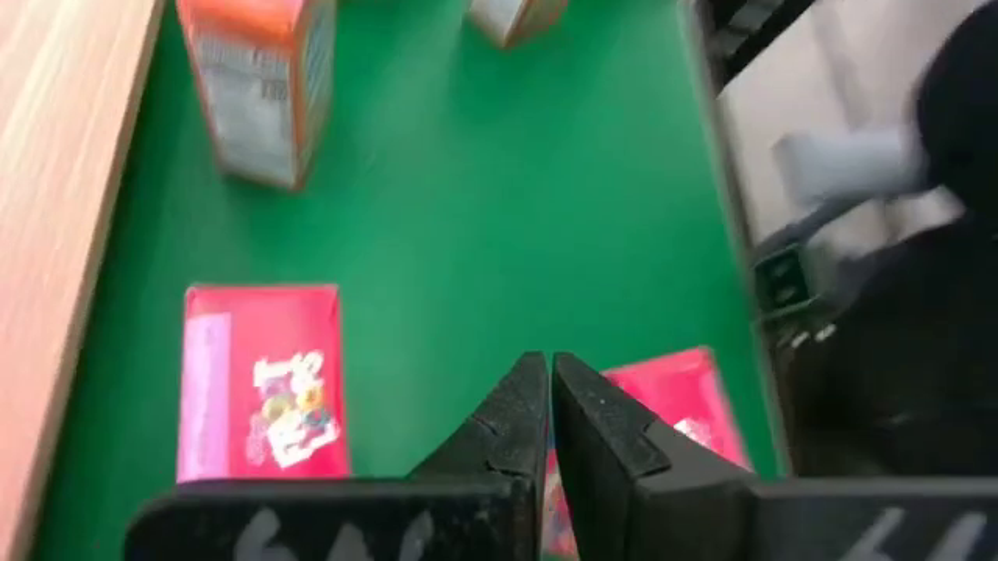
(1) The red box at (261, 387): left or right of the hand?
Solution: left
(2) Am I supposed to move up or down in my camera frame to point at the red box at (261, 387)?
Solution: down
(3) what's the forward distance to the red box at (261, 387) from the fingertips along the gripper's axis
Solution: ~18 millimetres
